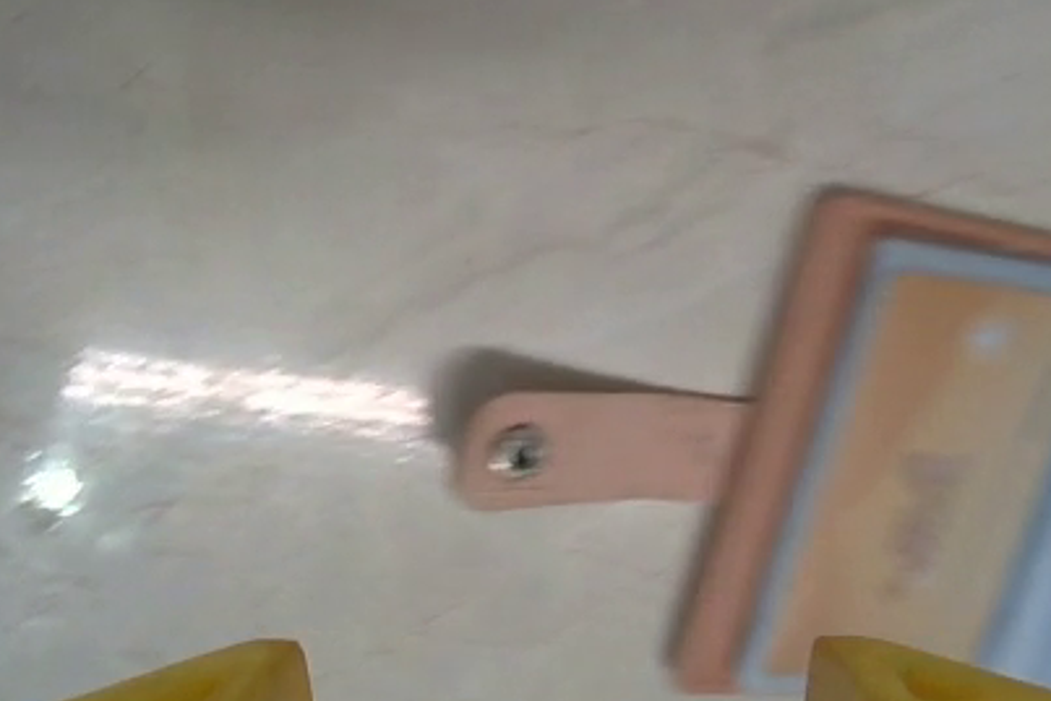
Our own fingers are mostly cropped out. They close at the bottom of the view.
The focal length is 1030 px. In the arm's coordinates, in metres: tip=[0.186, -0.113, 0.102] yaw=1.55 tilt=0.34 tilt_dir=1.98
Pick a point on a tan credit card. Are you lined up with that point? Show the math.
Tan credit card: pixel (971, 373)
Where the gripper would land: (393, 362)
Error right in the image ≈ 0.115 m
Error up in the image ≈ -0.016 m
Image right, in the arm's axes = (cos(yaw), sin(yaw)) = (cos(1.55), sin(1.55)) = (0.021, 1.000)
Image up, in the arm's axes = (-sin(yaw), cos(yaw)) = (-1.000, 0.021)
Move = error right × image right + error up × image up = 0.115 × (0.021, 1.000) + (-0.016) × (-1.000, 0.021) = (0.018, 0.115) m
Goal = tip + move = (0.186, -0.113) + (0.018, 0.115) = (0.204, 0.002) m
Distance to move = √(0.018² + 0.115²) = 0.116 m
Lined up (within 0.02 m)? 0.116 ≥ 0.02, so no
